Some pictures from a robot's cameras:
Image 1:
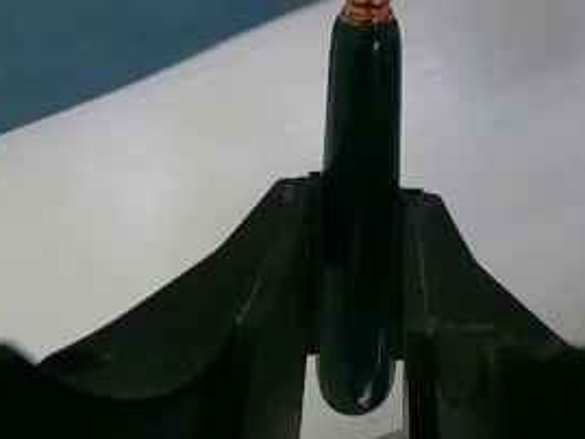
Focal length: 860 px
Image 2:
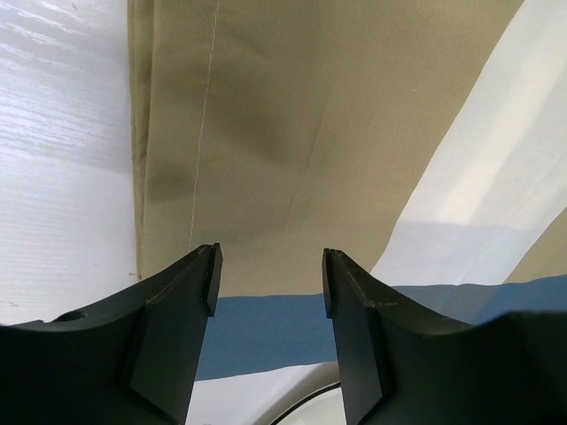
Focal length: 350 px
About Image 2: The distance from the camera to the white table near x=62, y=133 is 13 cm.
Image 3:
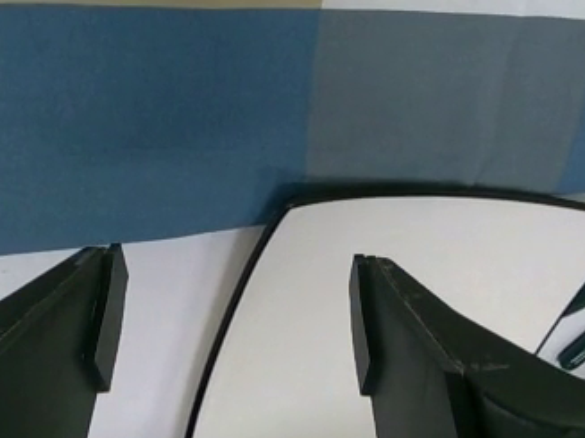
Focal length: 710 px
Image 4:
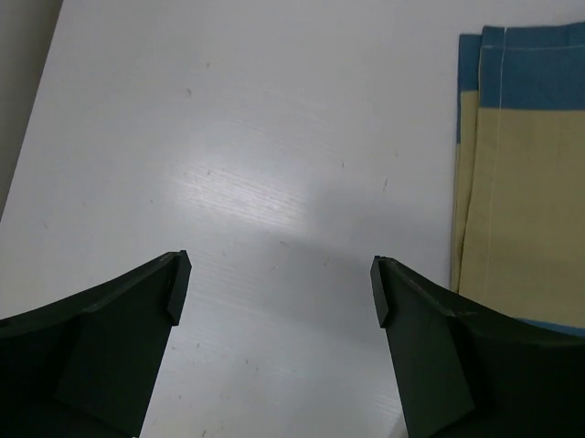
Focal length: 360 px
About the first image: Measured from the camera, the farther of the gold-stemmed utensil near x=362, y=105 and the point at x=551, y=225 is the point at x=551, y=225.
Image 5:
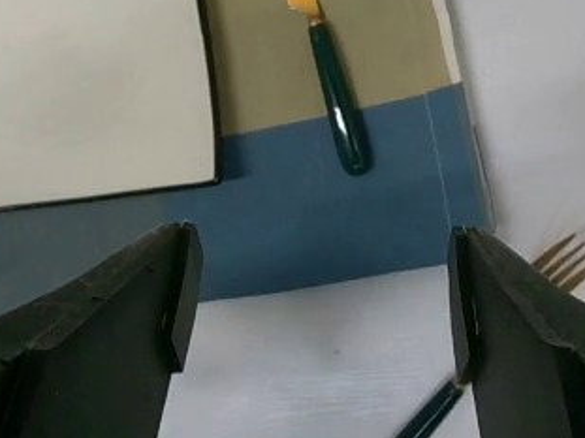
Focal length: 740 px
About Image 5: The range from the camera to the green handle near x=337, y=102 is 38 cm.
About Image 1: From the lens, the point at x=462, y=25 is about 26 cm away.
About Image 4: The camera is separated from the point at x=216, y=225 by 36 cm.
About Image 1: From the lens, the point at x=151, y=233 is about 31 cm away.
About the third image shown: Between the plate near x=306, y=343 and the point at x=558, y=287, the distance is 15 cm.
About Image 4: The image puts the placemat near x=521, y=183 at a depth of 33 cm.
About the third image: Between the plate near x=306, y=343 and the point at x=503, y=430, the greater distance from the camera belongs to the plate near x=306, y=343.
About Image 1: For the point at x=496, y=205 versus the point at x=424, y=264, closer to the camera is the point at x=424, y=264.
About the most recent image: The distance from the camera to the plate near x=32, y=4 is 43 cm.
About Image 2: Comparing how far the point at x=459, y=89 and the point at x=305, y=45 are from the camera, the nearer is the point at x=305, y=45.
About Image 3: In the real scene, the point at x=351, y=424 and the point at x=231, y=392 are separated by 10 cm, point to point.
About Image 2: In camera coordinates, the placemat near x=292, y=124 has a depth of 15 cm.
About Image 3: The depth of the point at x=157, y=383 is 34 cm.
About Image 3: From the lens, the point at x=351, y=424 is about 41 cm away.
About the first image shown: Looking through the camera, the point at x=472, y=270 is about 10 cm away.
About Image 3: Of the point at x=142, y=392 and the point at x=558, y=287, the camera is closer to the point at x=142, y=392.
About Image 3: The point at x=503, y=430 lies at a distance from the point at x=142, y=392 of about 30 cm.
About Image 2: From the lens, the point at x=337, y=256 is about 13 cm away.
